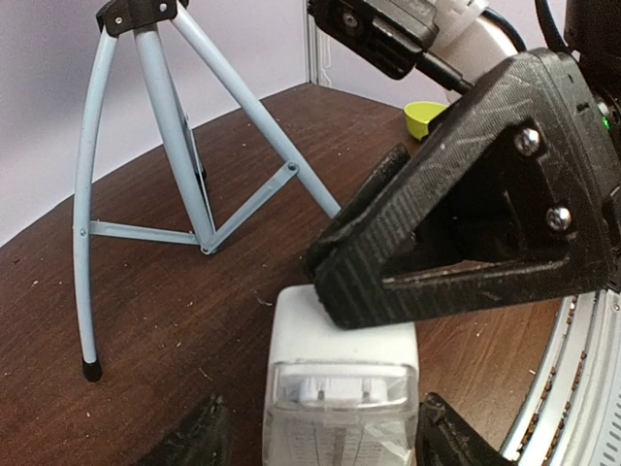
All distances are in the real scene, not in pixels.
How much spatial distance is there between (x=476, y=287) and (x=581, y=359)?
32.2 cm

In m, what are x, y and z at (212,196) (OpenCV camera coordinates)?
(-0.152, -0.066, 0.451)

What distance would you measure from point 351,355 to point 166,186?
0.486 meters

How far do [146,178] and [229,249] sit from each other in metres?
0.254

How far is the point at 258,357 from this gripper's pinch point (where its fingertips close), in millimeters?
201

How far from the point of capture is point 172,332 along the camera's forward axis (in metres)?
0.297

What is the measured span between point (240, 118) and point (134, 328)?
1.616 feet

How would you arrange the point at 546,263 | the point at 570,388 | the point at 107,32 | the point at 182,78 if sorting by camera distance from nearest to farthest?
the point at 546,263 < the point at 107,32 < the point at 570,388 < the point at 182,78

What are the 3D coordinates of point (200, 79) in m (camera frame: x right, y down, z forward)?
(-0.251, -0.345, 0.602)

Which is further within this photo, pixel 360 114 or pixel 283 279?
pixel 360 114

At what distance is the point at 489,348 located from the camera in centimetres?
27.5

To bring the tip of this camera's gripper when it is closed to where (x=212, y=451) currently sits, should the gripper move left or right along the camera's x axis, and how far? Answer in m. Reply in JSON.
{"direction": "left", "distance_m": 0.032}

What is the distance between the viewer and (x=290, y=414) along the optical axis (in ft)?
0.231

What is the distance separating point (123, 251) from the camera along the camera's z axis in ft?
1.242

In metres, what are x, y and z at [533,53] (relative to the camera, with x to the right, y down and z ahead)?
(0.053, -0.047, 0.060)

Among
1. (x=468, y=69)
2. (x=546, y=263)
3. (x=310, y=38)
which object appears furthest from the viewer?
(x=310, y=38)

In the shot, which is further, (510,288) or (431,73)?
(431,73)

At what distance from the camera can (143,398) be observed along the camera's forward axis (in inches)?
9.71

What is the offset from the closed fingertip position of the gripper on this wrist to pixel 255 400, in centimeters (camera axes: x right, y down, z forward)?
(-5.5, 8.0, 15.8)

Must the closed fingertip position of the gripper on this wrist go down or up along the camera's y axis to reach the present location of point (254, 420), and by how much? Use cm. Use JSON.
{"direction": "down", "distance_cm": 9.3}

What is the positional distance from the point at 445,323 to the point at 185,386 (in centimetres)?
25.2

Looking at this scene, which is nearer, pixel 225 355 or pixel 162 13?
pixel 162 13

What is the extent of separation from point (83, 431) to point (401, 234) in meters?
0.330

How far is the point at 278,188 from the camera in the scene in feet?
0.850

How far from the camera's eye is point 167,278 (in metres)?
0.347

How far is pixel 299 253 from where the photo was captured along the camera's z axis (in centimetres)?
36.8

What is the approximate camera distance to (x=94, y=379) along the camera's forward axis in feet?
0.815
